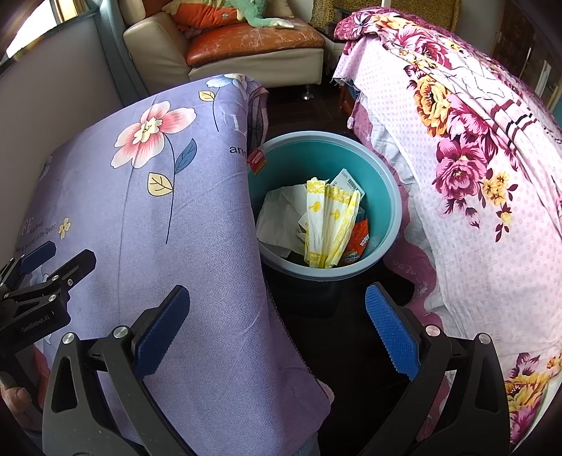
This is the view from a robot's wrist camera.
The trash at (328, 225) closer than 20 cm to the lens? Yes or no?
no

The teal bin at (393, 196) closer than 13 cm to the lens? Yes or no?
no

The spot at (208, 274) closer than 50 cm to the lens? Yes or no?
yes

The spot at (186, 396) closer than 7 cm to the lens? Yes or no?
no

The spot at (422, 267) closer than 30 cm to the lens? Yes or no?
no

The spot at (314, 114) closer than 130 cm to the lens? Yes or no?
yes

